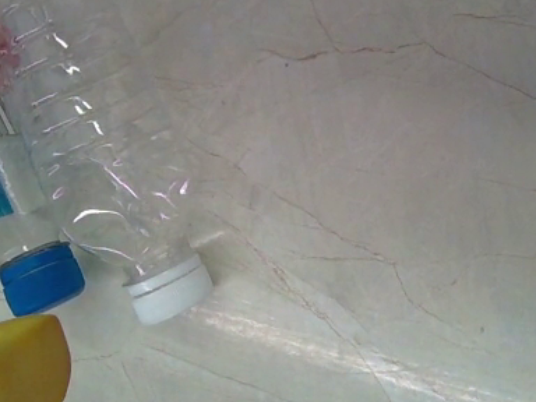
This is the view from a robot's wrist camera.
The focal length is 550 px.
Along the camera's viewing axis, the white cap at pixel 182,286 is 8 in out.
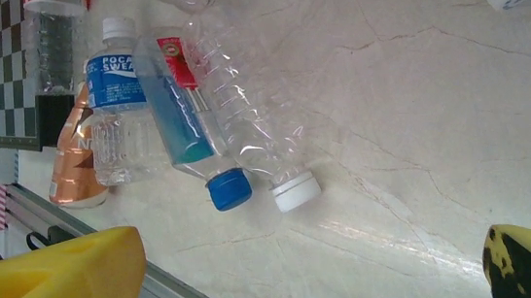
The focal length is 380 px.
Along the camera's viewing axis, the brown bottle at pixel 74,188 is 16 in out.
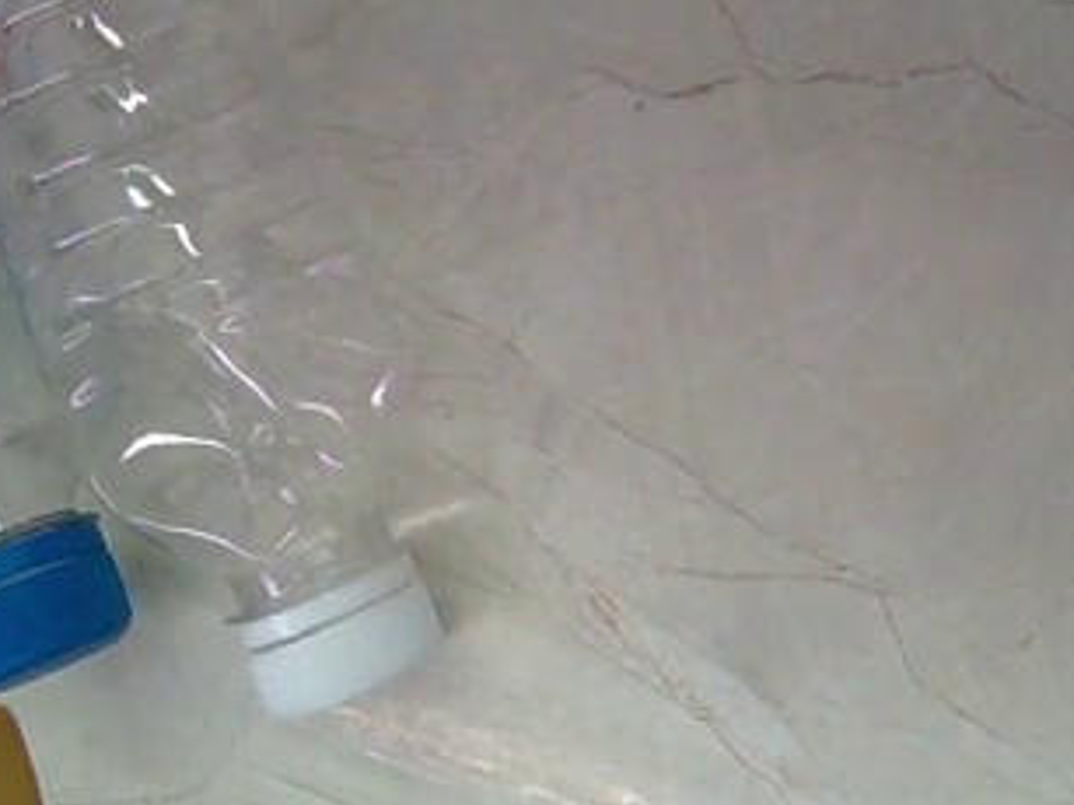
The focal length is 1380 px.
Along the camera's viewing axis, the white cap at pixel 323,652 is 9 in out.
